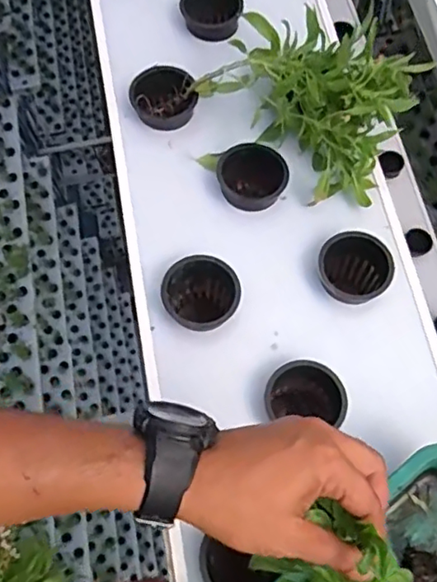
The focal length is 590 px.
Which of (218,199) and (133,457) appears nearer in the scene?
(133,457)

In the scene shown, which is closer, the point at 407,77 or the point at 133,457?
the point at 133,457

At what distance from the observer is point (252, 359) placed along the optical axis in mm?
588

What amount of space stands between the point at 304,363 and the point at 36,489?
0.31 meters

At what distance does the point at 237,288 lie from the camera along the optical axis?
0.58 metres

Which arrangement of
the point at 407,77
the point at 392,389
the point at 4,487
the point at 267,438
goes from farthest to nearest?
the point at 407,77 > the point at 392,389 > the point at 267,438 > the point at 4,487

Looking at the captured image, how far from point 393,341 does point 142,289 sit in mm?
262

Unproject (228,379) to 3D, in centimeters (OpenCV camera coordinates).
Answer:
(1.1, 8.9, 58.5)

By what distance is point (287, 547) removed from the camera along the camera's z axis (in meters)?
0.33

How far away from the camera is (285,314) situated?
60.0 centimetres

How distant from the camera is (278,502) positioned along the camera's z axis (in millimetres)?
317

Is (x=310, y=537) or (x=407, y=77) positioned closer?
(x=310, y=537)

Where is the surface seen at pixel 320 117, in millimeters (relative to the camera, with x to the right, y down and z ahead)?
(108, -183, 626)

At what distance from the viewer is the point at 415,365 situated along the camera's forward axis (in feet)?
1.91

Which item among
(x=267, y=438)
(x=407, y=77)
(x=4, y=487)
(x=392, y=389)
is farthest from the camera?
(x=407, y=77)

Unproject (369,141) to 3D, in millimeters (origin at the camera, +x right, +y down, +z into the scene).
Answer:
(159, -157, 619)

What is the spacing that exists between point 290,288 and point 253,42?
339mm

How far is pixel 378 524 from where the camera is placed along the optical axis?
332mm

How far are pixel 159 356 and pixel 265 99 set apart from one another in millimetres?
317

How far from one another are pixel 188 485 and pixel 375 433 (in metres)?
0.31

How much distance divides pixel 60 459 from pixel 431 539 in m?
0.35

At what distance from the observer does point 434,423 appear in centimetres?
55.8

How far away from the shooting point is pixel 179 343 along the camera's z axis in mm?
598
